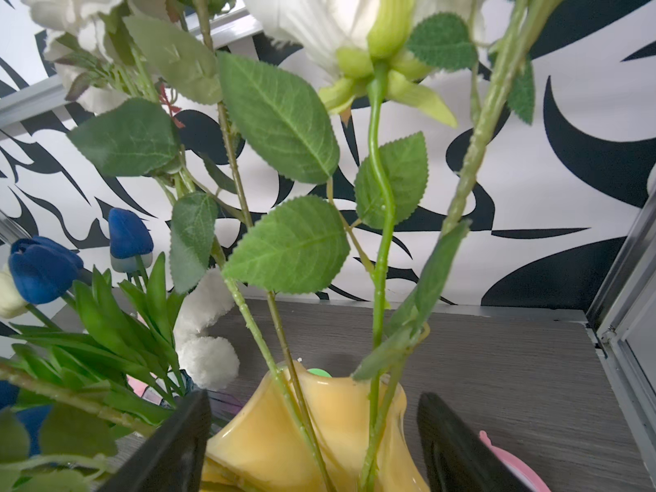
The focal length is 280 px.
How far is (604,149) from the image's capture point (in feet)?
0.938

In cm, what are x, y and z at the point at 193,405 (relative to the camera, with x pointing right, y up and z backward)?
(-4.1, -4.6, -8.4)

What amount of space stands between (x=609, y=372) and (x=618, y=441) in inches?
3.19

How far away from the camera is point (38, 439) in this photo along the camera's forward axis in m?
0.116

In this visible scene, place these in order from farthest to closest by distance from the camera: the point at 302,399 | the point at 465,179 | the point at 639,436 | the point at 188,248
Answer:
the point at 639,436, the point at 302,399, the point at 188,248, the point at 465,179

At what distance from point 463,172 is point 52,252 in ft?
0.919

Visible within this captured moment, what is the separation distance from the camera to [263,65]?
0.112 m

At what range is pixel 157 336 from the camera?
274mm

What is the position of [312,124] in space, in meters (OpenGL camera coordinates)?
(-0.007, 0.046, -0.114)

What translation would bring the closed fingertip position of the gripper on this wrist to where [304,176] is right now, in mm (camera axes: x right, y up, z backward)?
(-9, 77, -13)

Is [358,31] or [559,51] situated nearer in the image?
[358,31]

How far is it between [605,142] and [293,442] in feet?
1.272

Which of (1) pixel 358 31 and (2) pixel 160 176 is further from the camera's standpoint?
(2) pixel 160 176

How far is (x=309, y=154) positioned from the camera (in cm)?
11.1

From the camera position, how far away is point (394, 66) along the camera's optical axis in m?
0.103

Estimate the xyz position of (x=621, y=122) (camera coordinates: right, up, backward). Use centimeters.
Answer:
(28.2, 11.0, -26.9)

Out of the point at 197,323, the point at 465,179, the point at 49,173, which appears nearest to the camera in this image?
the point at 465,179

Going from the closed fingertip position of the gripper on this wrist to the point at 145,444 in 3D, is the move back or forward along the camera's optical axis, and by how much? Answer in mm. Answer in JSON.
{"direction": "back", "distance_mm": 26}

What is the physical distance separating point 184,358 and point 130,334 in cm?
16.5

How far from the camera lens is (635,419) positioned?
1.018 ft

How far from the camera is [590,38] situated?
23.9 cm

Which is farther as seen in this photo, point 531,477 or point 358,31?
point 531,477

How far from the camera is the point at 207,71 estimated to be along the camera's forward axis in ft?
0.480

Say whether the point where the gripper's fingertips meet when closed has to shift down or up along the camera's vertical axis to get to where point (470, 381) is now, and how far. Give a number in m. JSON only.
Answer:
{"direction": "down", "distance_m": 0.116}

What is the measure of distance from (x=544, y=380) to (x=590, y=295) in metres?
0.149

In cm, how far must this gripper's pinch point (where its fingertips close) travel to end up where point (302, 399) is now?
9.5

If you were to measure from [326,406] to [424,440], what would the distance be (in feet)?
0.333
